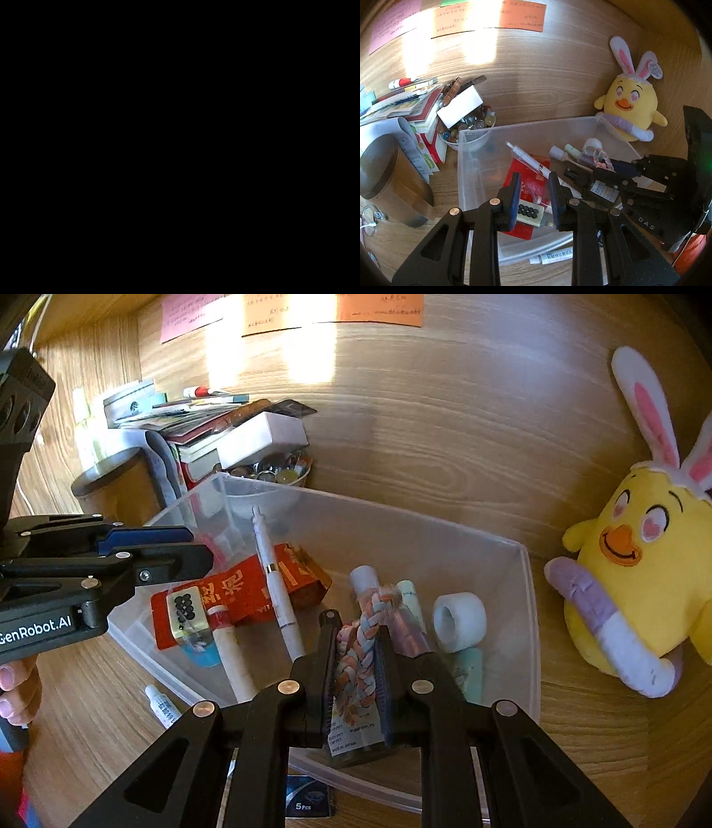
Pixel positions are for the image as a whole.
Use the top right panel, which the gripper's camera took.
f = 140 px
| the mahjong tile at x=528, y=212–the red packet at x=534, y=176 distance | 5.9 cm |
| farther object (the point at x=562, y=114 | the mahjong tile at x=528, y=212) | The point at x=562, y=114 |
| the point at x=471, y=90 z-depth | 17.1 cm |
